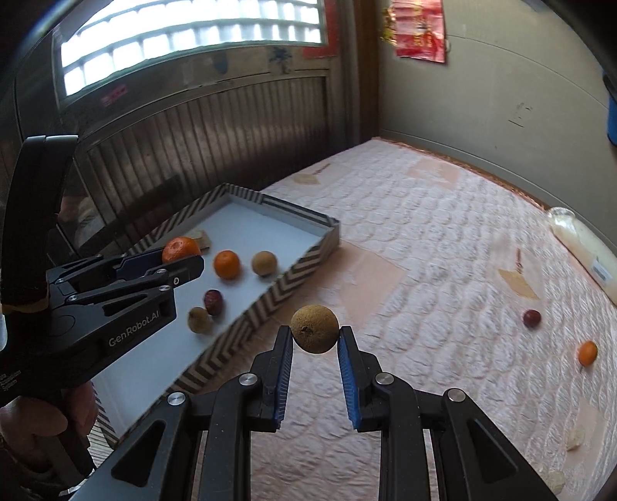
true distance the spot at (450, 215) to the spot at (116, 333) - 0.406 metres
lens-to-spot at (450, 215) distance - 0.318 metres
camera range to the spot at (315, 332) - 0.111 metres
